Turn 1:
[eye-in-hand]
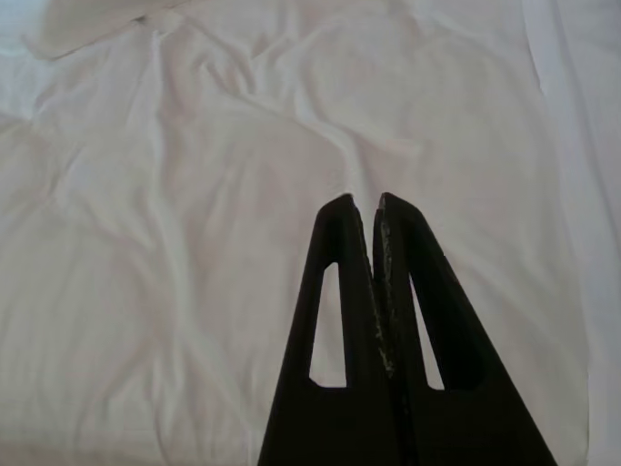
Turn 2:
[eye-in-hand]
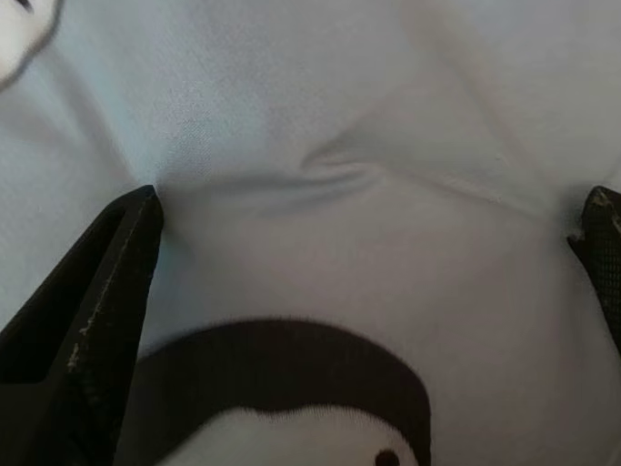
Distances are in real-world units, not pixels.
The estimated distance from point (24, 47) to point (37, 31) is 6 millimeters.
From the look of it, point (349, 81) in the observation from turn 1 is 588 millimeters from the camera.
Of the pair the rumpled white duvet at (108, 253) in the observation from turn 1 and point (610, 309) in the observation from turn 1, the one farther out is the rumpled white duvet at (108, 253) in the observation from turn 1.
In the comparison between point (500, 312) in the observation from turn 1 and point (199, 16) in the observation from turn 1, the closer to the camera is point (500, 312) in the observation from turn 1.
